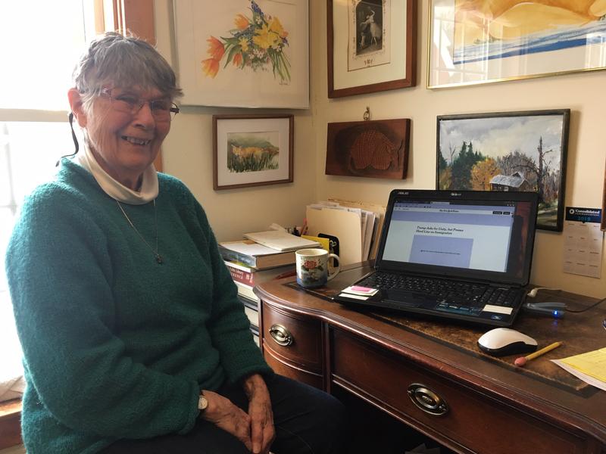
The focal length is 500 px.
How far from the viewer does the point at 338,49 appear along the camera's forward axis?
6.16ft

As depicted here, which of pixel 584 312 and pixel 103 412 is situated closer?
pixel 103 412

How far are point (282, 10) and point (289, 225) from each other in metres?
0.83

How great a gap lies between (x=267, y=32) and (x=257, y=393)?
1291 millimetres

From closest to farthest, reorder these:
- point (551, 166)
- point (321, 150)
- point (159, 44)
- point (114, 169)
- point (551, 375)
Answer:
1. point (551, 375)
2. point (114, 169)
3. point (551, 166)
4. point (159, 44)
5. point (321, 150)

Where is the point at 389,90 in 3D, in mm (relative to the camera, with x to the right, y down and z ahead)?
(296, -466, 1713)

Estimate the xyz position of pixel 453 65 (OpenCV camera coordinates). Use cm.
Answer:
(44, -48, 149)

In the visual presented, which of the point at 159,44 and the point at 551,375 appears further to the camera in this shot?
the point at 159,44

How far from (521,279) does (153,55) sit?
981 millimetres

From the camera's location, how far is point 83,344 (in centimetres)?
89

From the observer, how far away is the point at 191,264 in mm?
1146

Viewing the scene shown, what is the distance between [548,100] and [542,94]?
23mm

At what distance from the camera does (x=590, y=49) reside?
1.18 metres

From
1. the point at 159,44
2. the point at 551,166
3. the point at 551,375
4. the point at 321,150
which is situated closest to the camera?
the point at 551,375

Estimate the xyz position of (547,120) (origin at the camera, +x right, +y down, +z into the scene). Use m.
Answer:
(0.63, -0.27, 1.29)

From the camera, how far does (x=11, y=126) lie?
1.50m

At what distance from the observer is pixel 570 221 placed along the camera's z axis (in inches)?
50.6

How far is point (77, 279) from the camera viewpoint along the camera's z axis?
90cm

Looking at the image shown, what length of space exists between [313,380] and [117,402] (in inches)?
20.8

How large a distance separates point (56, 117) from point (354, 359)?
45.2 inches

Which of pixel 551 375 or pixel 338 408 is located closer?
pixel 551 375

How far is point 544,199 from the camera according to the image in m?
1.32

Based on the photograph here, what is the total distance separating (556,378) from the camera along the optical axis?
0.84 m
